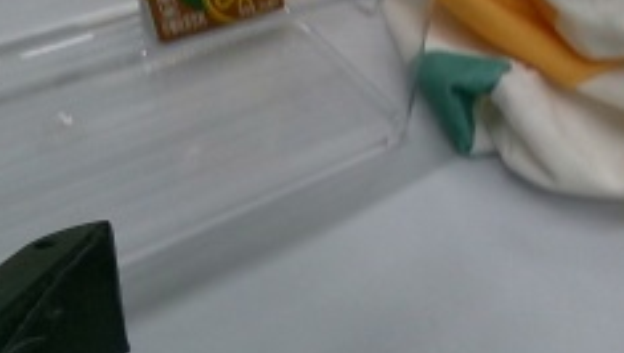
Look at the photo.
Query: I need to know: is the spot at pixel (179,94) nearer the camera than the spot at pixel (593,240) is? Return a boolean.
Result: false
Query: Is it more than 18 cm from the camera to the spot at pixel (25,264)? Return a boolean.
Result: false
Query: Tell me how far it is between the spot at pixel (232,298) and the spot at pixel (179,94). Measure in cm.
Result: about 10.8 cm
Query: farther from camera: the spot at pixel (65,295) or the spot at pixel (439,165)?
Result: the spot at pixel (439,165)
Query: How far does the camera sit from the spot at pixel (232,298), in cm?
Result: about 19.1 cm
